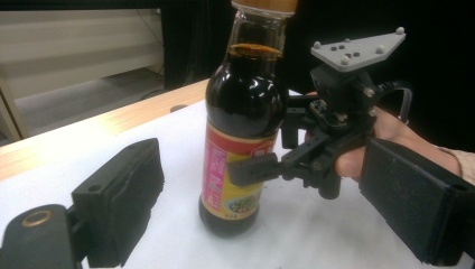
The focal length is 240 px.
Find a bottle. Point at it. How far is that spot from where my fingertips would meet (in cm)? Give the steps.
Where the fingertips would meet: at (258, 150), depth ≈ 11.4 cm
Bottle: at (247, 90), depth ≈ 16.5 cm
Forward = object depth - fingertip depth = 16.5 - 11.4 = 5.1 cm
Right of the fingertips ≈ -0.3 cm
Down from the fingertips ≈ -3.8 cm
Straight-line distance = sqrt(forward^2 + right^2 + down^2) = sqrt(5.1^2 + (-0.3)^2 + (-3.8)^2) = 6.4 cm
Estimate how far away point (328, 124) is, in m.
0.204
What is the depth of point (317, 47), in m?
0.208
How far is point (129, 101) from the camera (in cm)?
174.8
